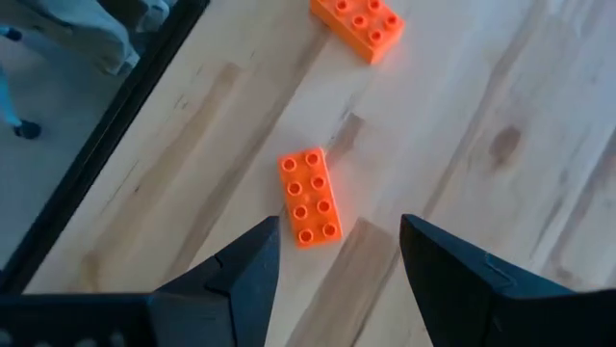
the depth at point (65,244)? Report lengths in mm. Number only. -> 224
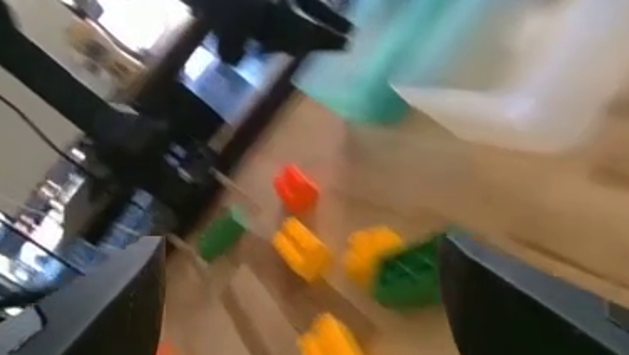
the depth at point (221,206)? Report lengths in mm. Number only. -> 722
